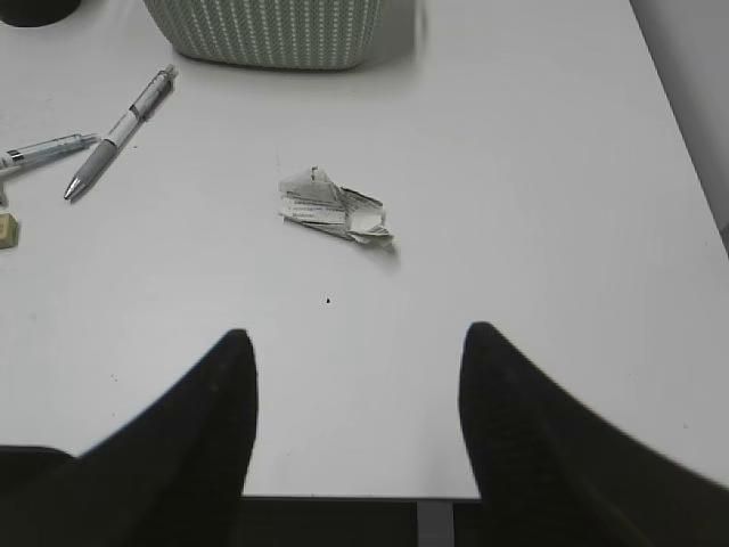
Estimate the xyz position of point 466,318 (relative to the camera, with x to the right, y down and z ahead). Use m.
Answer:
(0.064, 0.043, 0.358)

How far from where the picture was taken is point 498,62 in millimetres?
488

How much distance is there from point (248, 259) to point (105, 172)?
0.434ft

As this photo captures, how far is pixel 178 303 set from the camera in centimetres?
35.8

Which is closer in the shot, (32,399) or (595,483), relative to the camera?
(595,483)

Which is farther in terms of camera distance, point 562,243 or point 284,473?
point 562,243

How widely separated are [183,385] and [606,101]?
0.461 meters

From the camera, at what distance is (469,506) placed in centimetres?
30.6

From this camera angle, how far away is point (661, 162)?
432 mm

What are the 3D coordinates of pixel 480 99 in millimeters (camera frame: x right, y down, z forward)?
(94, -126, 464)

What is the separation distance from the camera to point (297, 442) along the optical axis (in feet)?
1.037

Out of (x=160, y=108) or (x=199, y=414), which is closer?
(x=199, y=414)

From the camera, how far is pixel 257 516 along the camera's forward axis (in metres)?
0.302

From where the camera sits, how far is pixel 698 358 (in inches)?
13.78

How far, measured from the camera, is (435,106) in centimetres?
45.9

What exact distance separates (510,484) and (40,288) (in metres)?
0.356

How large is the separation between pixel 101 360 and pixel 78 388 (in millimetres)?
19

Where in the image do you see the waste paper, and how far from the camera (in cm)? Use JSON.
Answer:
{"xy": [334, 209], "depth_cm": 38.6}
